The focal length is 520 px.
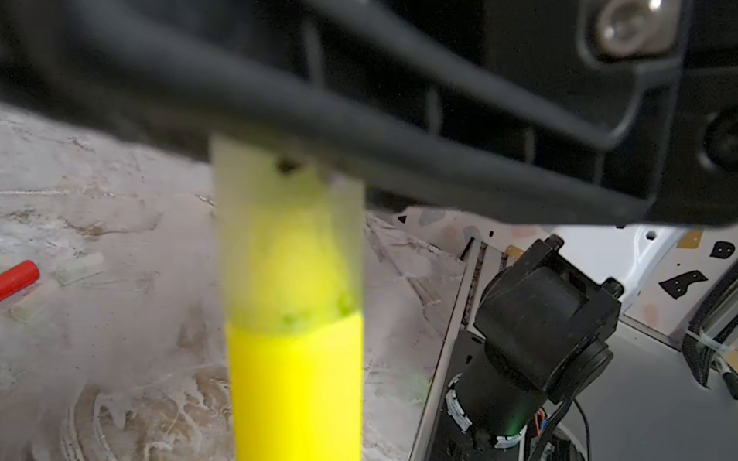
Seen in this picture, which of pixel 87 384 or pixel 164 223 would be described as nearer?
pixel 87 384

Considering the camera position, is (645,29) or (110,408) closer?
(645,29)

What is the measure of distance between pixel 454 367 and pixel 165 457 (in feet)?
0.902

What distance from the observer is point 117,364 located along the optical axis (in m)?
0.349

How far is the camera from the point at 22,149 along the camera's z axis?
0.514 meters

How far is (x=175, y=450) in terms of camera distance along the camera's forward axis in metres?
0.313

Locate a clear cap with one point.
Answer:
[292,250]

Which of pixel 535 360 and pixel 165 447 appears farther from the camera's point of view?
pixel 535 360

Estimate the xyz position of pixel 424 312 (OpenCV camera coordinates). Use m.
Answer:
(0.055, 0.084, 0.546)

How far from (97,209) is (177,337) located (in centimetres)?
17.2

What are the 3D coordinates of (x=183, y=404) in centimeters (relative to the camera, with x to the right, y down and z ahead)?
(-13.2, 11.5, 34.5)

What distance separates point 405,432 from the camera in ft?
1.324

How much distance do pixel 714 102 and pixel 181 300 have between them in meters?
0.409

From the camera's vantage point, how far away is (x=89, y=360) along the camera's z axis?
0.343 meters

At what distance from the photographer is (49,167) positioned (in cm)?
50.5

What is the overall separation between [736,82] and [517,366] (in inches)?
12.40

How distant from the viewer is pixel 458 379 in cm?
43.3

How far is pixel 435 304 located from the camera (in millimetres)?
565

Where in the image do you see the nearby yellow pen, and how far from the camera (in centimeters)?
(296,459), 5.6 centimeters
